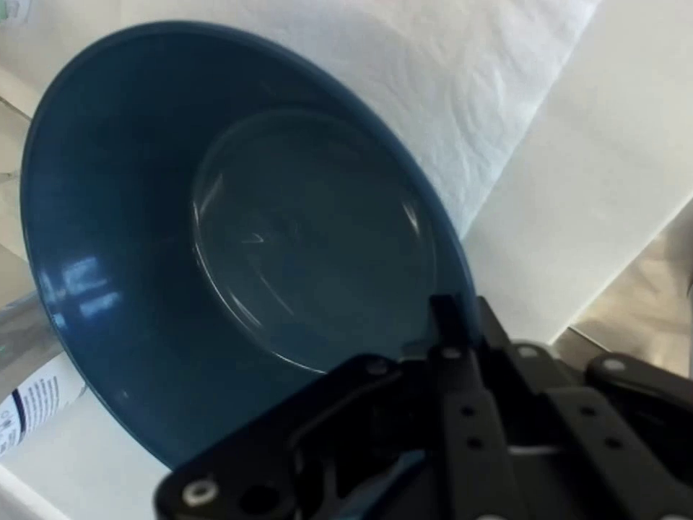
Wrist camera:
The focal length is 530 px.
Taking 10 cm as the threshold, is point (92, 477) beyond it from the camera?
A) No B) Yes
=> B)
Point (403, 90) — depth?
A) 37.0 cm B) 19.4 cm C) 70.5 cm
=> B)
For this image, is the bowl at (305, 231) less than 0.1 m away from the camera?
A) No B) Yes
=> A)
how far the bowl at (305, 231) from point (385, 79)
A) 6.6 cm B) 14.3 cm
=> A)
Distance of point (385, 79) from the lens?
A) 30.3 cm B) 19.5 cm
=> B)
